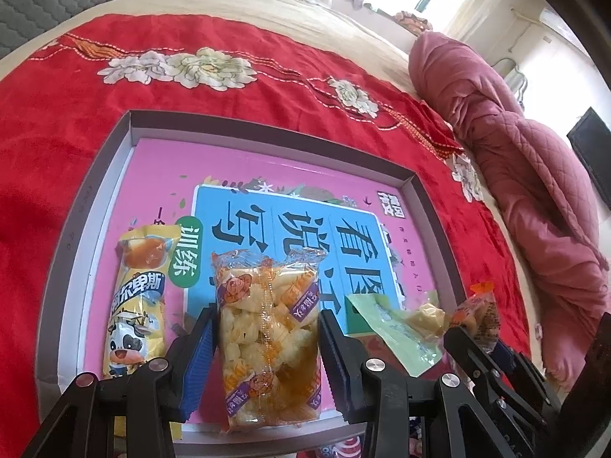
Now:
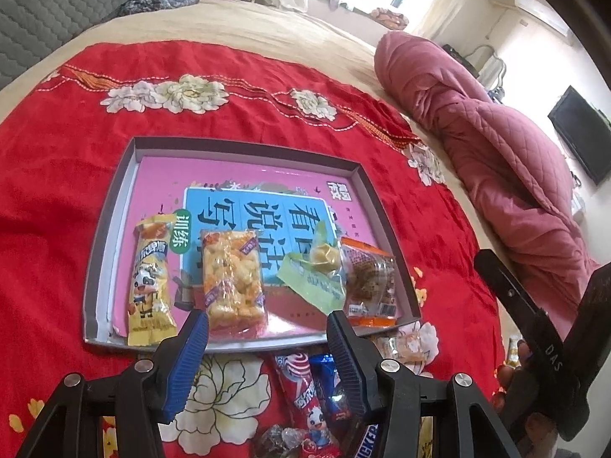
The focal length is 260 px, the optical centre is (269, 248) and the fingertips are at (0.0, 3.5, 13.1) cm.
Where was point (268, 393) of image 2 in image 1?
out of view
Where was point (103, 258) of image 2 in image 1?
[69, 285]
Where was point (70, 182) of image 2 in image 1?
[40, 170]
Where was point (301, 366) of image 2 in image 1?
[351, 453]
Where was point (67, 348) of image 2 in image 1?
[21, 417]
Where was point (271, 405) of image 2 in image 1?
out of view
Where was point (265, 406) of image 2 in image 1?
out of view
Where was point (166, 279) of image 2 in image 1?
[161, 332]
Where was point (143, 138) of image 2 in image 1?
[143, 112]
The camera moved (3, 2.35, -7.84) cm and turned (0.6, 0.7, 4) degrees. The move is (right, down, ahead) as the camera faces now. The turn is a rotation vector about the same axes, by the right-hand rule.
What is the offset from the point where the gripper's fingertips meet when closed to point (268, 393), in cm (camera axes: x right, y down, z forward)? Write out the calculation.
Same point in image 1: out of view, so can't triangulate
Depth by eye ~ 18.6 cm
Right of the camera ~ -0.1 cm
Down from the camera ~ 11.7 cm
From the fingertips = (right, down, depth) - fingertips = (-0.1, 11.7, 18.6) - (0.0, 3.5, 13.1) = (-0.1, 8.2, 5.5) cm
Would the fingertips close on that exact spot? no
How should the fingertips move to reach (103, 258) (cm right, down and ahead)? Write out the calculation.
Same point in image 1: (69, 285)
Lens distortion: too large to triangulate
Depth by eye ~ 18.9 cm
Right of the camera ~ -14.2 cm
Down from the camera ~ 0.9 cm
From the fingertips = (right, down, depth) - fingertips = (-14.2, 0.9, 18.9) - (0.0, 3.5, 13.1) = (-14.2, -2.6, 5.8) cm
Would the fingertips close on that exact spot? no
